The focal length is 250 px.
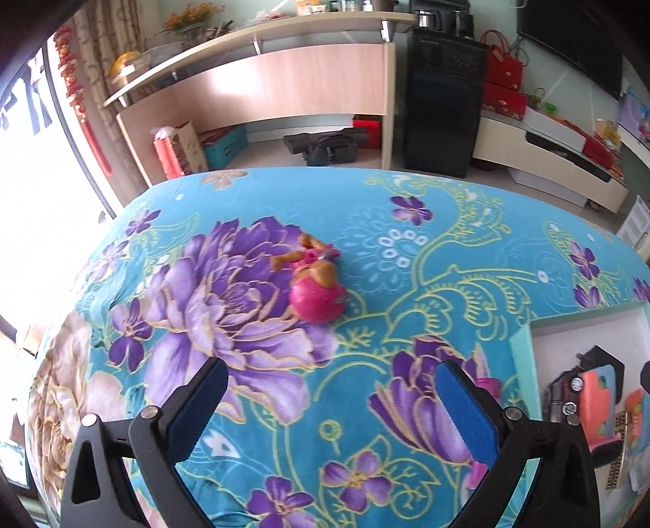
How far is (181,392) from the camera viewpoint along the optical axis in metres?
0.07

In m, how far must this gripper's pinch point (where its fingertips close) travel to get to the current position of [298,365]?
0.05

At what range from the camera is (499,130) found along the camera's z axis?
2.574 feet

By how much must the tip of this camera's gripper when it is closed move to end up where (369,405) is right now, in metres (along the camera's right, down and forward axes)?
(0.026, 0.043, 0.017)

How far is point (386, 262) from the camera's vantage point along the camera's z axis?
208mm

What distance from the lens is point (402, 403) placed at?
14.7 cm

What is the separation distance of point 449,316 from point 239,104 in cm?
146.9

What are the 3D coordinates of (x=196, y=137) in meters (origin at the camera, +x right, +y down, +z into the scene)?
(-0.710, -0.792, 1.016)

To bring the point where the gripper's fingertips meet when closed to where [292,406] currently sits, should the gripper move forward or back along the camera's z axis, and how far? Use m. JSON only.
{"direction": "forward", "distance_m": 0.019}

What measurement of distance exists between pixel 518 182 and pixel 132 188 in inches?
86.27

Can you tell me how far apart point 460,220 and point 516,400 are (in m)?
0.18

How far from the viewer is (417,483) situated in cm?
11.4

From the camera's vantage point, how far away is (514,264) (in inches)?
7.70

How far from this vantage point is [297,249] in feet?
0.75

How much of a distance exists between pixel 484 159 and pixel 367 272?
4.260 feet

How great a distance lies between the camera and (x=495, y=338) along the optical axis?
0.17 metres

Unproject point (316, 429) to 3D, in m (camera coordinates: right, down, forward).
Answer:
(-0.009, 0.091, 0.141)

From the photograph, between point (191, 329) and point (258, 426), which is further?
point (191, 329)

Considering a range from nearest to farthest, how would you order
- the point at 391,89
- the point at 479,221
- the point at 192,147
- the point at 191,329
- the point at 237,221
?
the point at 191,329, the point at 479,221, the point at 237,221, the point at 391,89, the point at 192,147

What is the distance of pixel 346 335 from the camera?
178 millimetres

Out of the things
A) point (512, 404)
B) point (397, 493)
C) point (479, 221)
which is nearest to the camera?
point (397, 493)

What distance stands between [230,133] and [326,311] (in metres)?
1.53

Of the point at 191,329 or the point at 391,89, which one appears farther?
the point at 391,89

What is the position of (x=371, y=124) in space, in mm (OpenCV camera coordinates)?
(210, -828, 1066)

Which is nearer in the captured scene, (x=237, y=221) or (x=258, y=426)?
(x=258, y=426)

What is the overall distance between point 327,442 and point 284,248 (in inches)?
6.68

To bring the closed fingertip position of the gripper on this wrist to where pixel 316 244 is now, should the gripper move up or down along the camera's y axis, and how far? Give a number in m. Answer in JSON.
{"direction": "up", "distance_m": 0.069}
